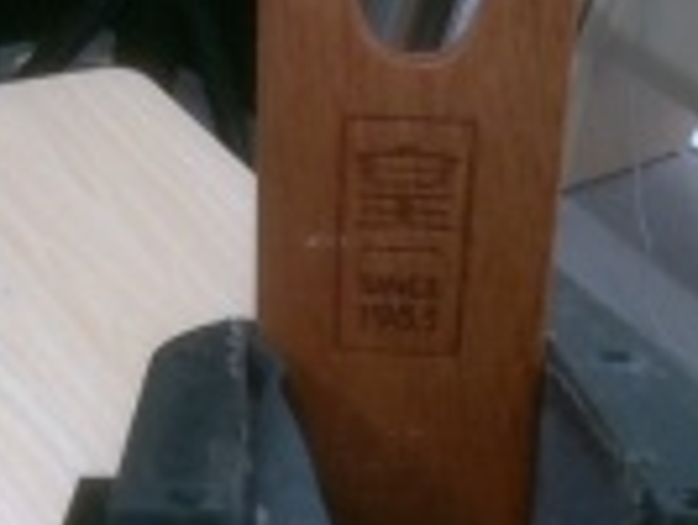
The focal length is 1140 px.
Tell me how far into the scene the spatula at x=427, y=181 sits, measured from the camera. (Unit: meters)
0.091 m
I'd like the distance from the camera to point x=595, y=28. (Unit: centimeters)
194.1 cm
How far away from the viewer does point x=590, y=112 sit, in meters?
2.094 m
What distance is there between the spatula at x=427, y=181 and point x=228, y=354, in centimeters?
2.2 cm
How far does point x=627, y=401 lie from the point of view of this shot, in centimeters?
8.7 cm
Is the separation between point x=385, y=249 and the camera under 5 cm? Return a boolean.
false
